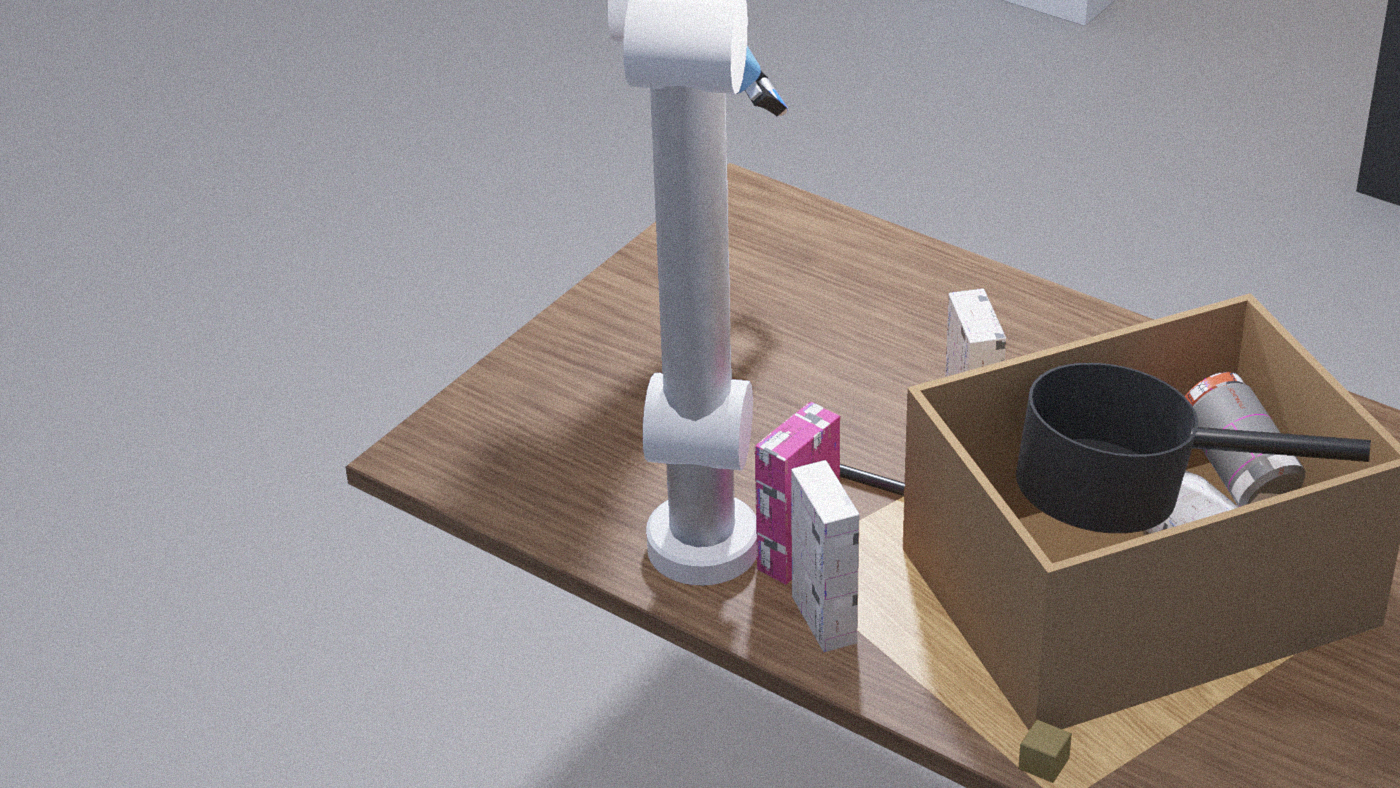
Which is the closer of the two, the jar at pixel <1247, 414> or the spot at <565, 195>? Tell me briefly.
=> The jar at pixel <1247, 414>.
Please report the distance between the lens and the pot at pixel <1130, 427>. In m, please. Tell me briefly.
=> Looks like 2.51 metres.
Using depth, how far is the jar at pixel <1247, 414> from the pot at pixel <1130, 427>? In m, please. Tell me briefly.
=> They're about 0.13 metres apart.
